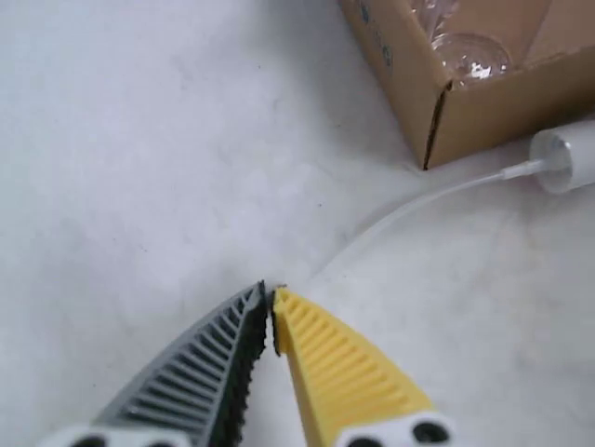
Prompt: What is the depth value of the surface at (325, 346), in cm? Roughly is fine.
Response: ~10 cm

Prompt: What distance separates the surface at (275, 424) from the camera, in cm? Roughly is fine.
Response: ~15 cm

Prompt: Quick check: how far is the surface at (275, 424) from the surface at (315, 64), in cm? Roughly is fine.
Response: ~16 cm

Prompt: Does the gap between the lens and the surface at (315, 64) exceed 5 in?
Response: yes

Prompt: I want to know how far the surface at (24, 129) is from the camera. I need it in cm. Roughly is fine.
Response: ~23 cm

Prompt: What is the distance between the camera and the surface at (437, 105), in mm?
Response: ~132 mm

